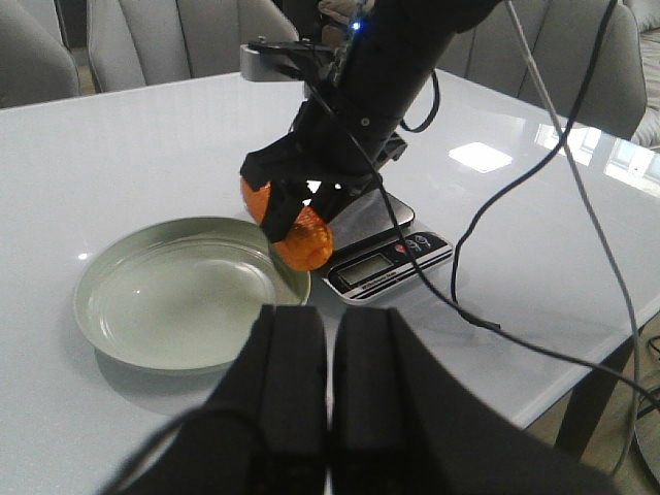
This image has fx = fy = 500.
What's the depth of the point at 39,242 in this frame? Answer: around 20.4 in
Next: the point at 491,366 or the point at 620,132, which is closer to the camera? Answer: the point at 491,366
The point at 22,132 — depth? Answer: around 28.4 in
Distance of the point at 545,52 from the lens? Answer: around 43.4 in
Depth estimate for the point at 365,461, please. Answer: around 3.0 in
